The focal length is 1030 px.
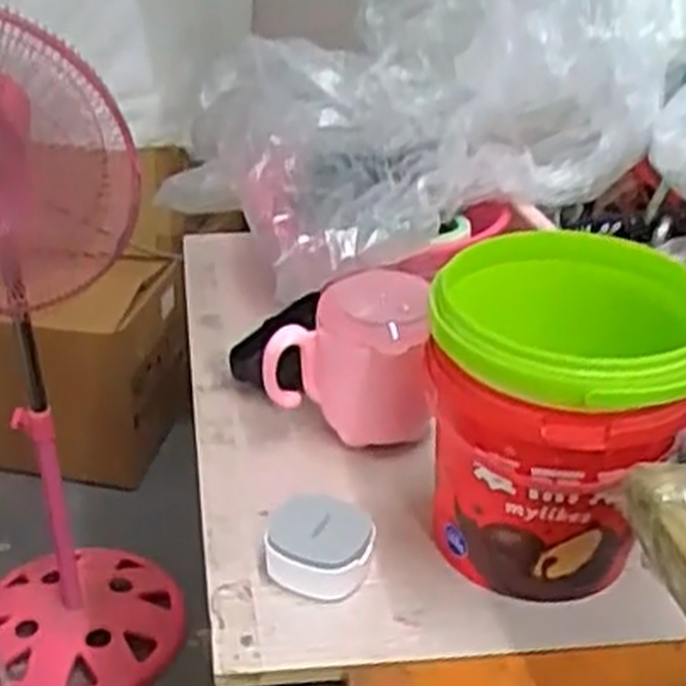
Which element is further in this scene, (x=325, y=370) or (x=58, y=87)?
(x=58, y=87)

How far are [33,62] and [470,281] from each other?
614 millimetres

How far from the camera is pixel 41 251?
44.65 inches

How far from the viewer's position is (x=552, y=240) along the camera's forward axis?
55.6 centimetres

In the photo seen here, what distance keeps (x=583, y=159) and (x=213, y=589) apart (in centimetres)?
42.2

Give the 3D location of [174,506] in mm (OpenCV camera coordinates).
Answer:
(-283, 274, 1701)

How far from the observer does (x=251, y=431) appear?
26.07 inches

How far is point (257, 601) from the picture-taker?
1.746 feet

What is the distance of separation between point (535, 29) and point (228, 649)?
449 millimetres

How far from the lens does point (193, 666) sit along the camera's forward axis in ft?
4.452

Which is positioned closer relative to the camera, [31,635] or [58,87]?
[58,87]

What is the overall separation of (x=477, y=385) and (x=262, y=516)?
17.2cm

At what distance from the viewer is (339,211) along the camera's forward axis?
66.3 centimetres

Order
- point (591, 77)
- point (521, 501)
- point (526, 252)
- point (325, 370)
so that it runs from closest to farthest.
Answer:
point (521, 501) < point (526, 252) < point (325, 370) < point (591, 77)

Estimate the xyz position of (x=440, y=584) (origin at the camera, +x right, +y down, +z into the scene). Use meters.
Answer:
(0.052, 0.130, 0.548)

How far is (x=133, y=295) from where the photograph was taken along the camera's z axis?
167.0 cm

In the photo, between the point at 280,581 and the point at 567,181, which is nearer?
the point at 280,581

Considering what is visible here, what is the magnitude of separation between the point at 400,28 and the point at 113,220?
0.387m

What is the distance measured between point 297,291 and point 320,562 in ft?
0.645

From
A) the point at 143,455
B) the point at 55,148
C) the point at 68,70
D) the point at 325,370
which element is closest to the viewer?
the point at 325,370

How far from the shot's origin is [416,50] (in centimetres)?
85.9

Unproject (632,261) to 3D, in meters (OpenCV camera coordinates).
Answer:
(0.147, -0.041, 0.547)

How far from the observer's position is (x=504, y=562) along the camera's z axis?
530 millimetres
